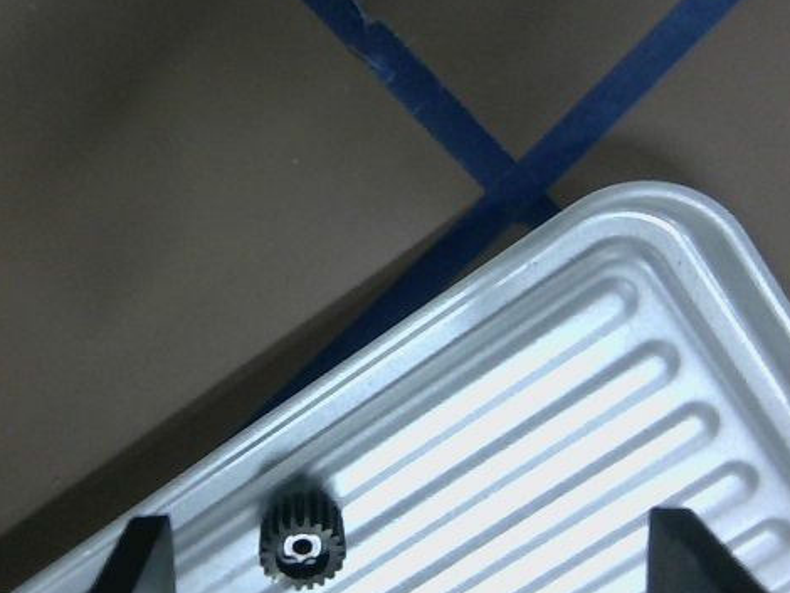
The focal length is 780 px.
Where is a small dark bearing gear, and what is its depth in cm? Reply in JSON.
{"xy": [301, 541], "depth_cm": 19.8}
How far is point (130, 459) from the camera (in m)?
0.202
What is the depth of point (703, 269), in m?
0.188
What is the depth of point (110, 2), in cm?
17.9
